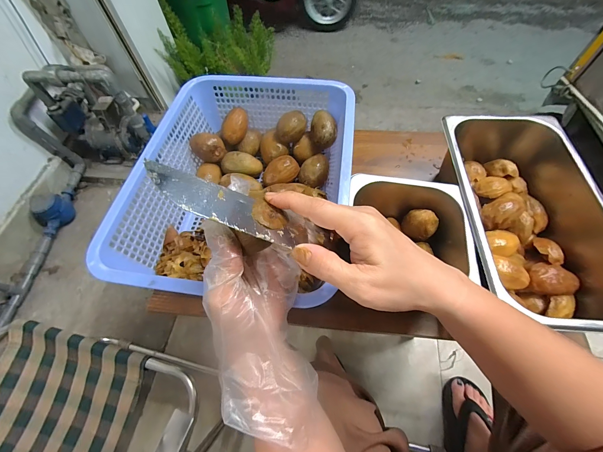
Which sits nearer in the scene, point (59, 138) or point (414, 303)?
point (414, 303)

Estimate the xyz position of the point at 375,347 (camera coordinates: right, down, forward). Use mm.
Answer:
(219, 358, 779)

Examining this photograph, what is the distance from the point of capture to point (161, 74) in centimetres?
128.1

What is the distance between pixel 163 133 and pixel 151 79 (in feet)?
3.56

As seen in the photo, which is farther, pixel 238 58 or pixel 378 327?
pixel 238 58

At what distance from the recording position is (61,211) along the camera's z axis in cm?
98.3

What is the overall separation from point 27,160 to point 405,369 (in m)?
1.45

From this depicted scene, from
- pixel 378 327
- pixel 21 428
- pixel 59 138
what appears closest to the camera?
pixel 378 327

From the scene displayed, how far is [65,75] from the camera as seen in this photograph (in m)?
0.81

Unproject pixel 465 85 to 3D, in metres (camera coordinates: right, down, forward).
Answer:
(1.130, -0.971, 1.823)

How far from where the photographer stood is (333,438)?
0.26 metres

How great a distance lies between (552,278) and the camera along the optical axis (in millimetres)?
338

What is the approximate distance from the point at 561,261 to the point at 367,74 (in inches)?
78.03

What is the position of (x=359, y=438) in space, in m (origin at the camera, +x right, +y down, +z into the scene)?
(0.067, 0.246, 0.305)

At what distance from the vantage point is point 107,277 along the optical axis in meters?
0.29

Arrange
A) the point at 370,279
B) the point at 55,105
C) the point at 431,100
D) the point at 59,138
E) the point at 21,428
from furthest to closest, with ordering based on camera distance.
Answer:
1. the point at 431,100
2. the point at 59,138
3. the point at 55,105
4. the point at 21,428
5. the point at 370,279

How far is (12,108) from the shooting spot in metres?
0.86

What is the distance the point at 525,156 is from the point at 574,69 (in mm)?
1143

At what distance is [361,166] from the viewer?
0.51 meters

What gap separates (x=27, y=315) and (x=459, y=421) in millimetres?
1326

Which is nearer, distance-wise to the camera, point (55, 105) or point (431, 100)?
point (55, 105)

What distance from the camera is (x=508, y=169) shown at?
16.86 inches

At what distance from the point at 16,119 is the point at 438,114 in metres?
1.69
